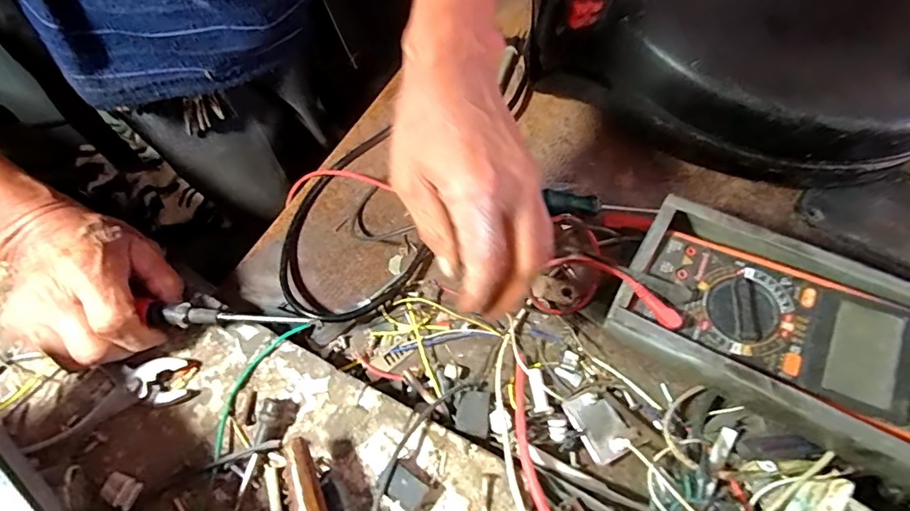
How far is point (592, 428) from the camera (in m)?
0.333
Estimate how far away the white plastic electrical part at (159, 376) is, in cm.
32.9
